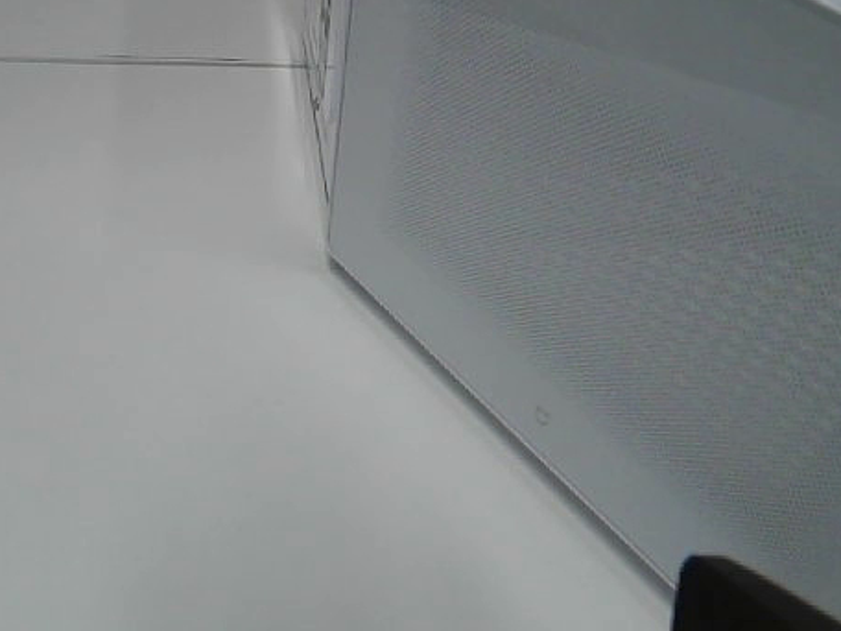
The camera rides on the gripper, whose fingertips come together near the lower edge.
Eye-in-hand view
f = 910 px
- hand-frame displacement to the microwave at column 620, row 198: Right: 4.7 inches, up: 0.7 inches, forward: 9.4 inches.
